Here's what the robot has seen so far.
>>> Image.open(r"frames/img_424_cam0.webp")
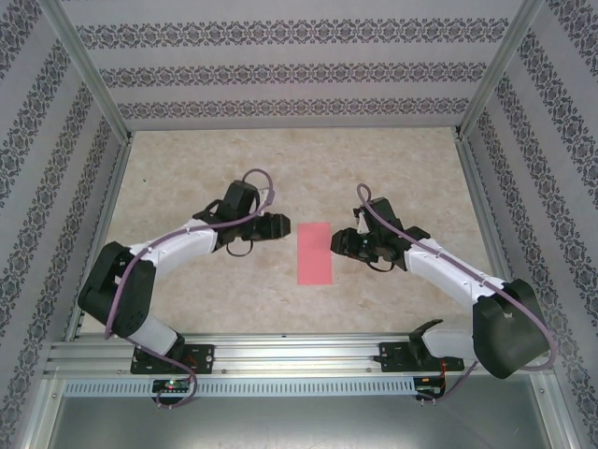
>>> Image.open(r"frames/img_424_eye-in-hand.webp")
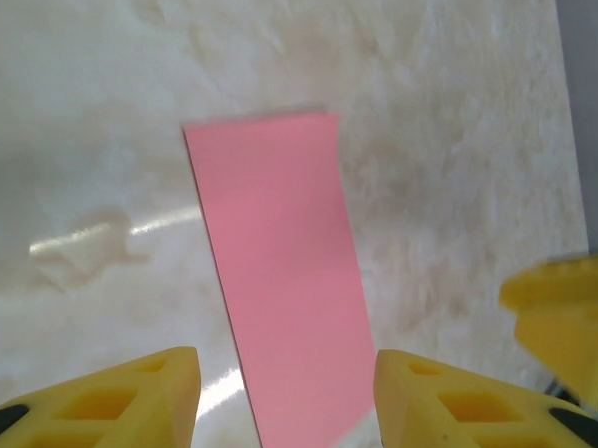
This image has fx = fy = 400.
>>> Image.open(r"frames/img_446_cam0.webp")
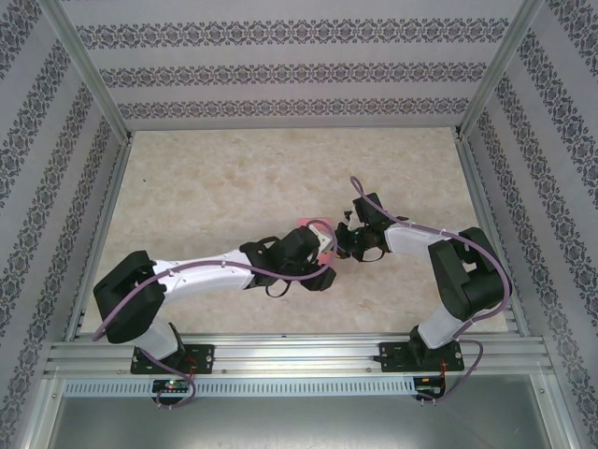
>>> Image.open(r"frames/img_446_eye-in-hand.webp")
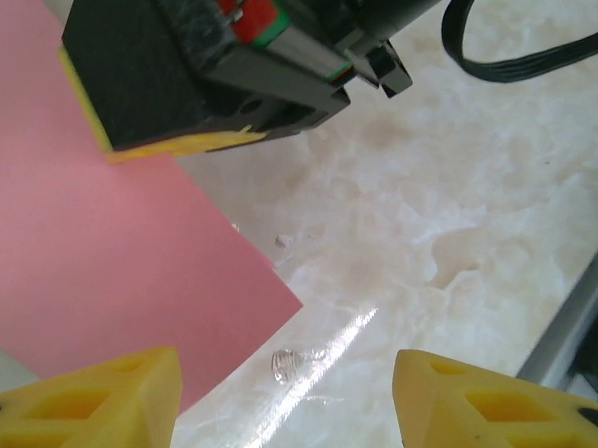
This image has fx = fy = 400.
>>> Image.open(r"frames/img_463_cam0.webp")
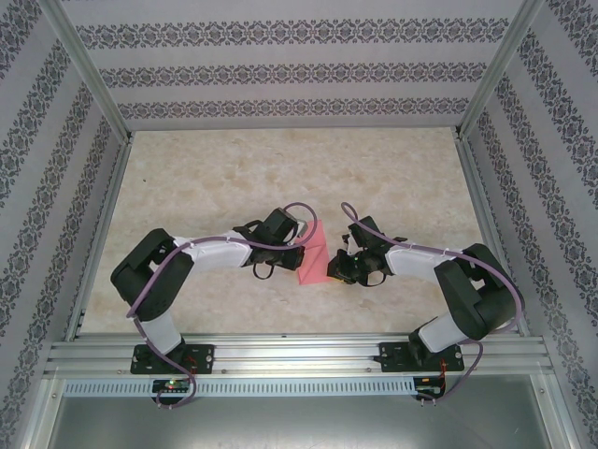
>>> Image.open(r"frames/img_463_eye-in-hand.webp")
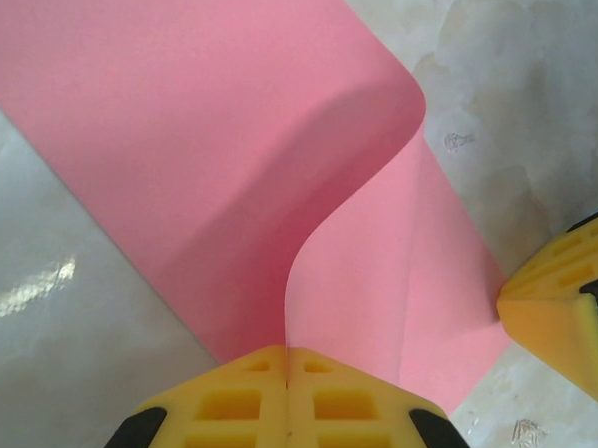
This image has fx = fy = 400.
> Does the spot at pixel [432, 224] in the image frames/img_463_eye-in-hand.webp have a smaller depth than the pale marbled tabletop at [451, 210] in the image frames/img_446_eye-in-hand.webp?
yes
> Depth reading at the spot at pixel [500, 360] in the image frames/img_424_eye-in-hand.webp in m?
0.367 m
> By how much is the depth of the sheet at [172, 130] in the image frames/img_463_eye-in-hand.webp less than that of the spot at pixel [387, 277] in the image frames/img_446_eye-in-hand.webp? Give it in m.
0.107 m
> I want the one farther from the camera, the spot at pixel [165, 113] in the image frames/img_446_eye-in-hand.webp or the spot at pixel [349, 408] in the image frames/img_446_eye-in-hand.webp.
the spot at pixel [349, 408] in the image frames/img_446_eye-in-hand.webp
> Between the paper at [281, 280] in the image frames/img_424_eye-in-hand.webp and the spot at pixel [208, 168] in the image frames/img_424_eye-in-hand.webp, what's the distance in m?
0.071 m
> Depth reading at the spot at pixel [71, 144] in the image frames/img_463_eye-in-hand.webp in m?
0.092 m
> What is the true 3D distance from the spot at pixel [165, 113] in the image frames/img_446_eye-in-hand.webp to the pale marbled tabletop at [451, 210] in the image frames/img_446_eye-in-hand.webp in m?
0.181 m
